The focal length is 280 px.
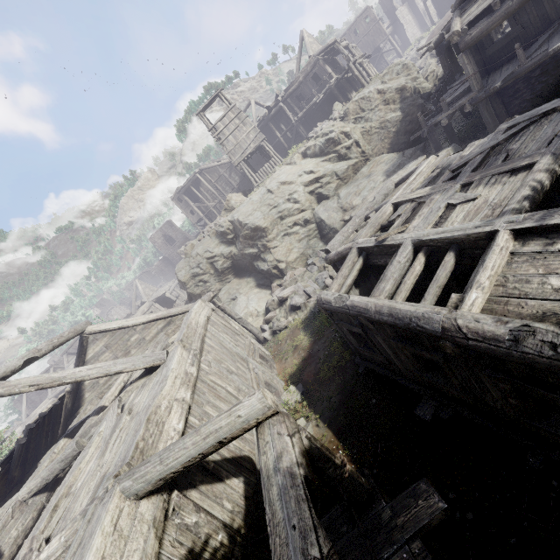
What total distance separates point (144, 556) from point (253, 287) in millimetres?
17927

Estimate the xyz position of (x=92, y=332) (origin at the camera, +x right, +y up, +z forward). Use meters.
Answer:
(-8.38, -2.33, 12.51)

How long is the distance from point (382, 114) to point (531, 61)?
10.4 meters

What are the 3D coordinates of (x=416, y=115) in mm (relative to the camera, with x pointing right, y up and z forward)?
(9909, 12011, 20391)

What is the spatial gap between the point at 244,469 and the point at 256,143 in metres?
25.9

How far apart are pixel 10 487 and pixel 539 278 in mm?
16720

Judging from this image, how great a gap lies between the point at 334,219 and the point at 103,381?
1541cm

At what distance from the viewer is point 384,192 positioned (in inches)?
472

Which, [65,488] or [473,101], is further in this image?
[473,101]

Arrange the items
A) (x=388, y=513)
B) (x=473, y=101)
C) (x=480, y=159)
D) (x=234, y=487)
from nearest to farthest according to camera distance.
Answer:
(x=388, y=513)
(x=234, y=487)
(x=480, y=159)
(x=473, y=101)

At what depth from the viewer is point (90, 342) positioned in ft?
41.7

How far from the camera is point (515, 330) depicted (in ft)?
11.9

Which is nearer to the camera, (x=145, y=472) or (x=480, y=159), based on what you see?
(x=145, y=472)

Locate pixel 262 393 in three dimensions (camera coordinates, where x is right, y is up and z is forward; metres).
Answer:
(-0.26, -1.65, 4.07)

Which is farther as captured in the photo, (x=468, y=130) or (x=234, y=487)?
(x=468, y=130)

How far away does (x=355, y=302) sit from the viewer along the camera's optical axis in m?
6.79

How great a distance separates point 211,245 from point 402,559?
68.7ft

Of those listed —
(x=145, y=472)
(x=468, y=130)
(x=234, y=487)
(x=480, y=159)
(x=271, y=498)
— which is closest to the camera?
(x=271, y=498)

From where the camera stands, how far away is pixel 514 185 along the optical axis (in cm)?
585

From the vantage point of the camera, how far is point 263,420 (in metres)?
4.05

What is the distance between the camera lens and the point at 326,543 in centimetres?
262

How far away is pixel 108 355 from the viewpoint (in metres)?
12.9

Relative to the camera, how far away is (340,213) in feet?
59.4
